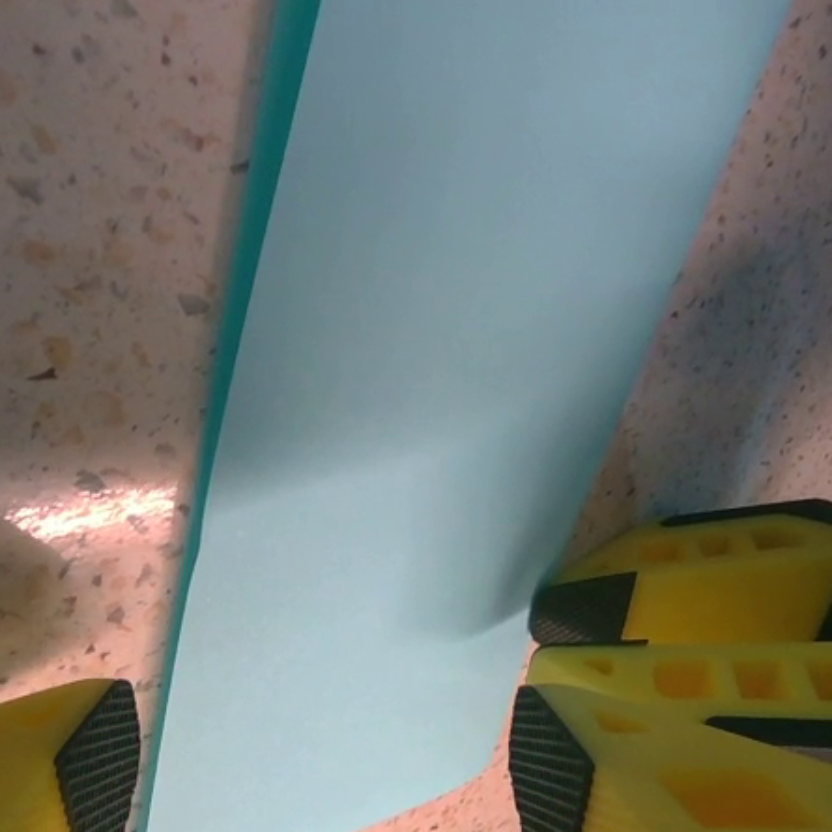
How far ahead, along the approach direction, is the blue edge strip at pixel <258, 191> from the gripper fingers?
2.8 cm in the pointing direction.

